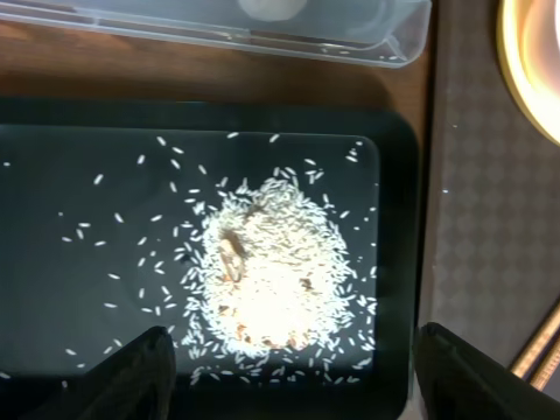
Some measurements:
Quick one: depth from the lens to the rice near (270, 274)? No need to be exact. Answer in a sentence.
The camera sees the rice near (270, 274) at a depth of 24 cm.

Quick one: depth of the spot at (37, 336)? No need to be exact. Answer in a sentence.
The camera sees the spot at (37, 336) at a depth of 24 cm.

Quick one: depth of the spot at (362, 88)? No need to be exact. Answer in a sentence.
The camera sees the spot at (362, 88) at a depth of 24 cm.

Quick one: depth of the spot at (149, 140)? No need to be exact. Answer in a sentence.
The camera sees the spot at (149, 140) at a depth of 24 cm.

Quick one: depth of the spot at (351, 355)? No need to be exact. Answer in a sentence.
The camera sees the spot at (351, 355) at a depth of 25 cm.

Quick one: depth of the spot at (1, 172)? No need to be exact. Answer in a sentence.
The camera sees the spot at (1, 172) at a depth of 23 cm.

